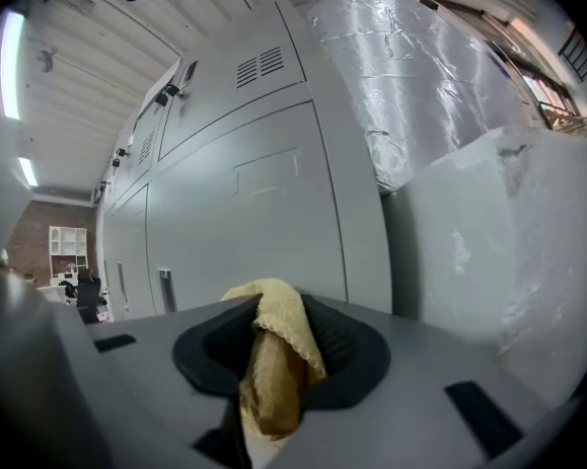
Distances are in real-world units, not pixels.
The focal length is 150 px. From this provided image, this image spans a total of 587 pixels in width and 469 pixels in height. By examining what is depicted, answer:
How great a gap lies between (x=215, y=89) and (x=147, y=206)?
0.720 ft

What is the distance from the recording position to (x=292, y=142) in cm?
11.5

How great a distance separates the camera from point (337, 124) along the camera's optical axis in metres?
0.10

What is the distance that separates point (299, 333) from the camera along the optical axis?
8.1 centimetres

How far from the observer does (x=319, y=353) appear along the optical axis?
0.08 m

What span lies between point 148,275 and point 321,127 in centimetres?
32.2

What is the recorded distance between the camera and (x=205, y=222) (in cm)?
14.5

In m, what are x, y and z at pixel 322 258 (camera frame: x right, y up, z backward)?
(0.021, -0.018, -0.109)

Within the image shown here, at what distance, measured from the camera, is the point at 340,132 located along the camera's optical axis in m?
0.10

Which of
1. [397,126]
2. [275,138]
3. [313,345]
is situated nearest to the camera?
[313,345]

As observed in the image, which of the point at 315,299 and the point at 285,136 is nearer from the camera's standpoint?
the point at 315,299

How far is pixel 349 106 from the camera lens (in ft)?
0.33

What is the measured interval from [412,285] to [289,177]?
138 millimetres

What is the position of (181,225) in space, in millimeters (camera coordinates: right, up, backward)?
(-134, 9, -159)

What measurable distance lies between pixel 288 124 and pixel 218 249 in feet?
0.44

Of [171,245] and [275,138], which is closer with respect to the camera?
[275,138]

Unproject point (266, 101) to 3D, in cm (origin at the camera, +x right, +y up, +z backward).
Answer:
(-2.7, 13.6, -12.3)

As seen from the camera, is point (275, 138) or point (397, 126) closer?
point (275, 138)

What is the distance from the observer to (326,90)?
10.4cm

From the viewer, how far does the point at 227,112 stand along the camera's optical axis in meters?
0.14

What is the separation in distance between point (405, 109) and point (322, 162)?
17.5cm

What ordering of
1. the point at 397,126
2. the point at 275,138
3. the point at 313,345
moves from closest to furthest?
the point at 313,345, the point at 275,138, the point at 397,126

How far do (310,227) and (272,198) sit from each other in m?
0.04
